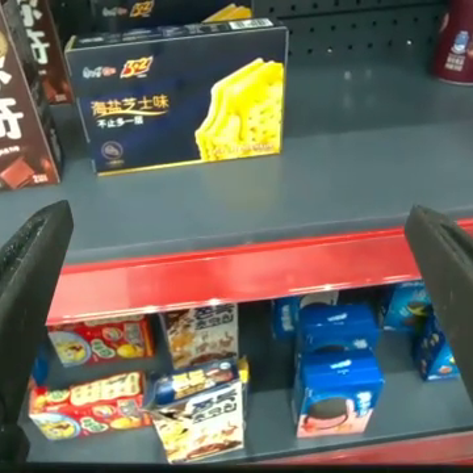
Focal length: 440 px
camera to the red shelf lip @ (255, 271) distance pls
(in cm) ~29.8 cm
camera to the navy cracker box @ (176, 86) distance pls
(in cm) ~32.0 cm
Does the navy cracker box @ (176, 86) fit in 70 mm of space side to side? no
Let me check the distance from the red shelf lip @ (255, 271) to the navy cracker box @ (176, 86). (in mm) ~147 mm
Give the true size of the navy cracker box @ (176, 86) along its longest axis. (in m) ~0.155 m
